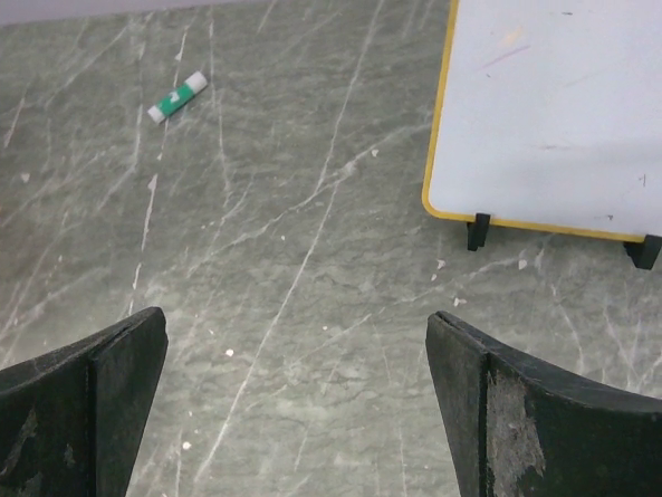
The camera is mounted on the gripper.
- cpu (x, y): Can't see any cpu
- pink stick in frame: No
